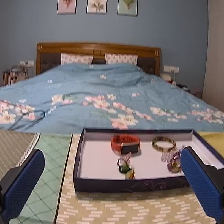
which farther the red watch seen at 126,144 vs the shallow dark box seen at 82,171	red watch
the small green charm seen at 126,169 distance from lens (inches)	11.6
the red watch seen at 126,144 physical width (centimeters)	6.3
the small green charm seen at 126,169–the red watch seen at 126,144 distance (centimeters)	6.6
